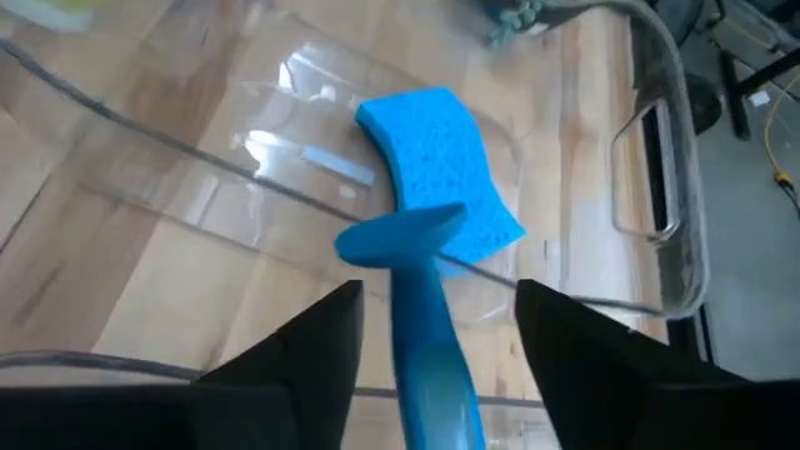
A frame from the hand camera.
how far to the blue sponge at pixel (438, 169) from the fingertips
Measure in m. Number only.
0.126

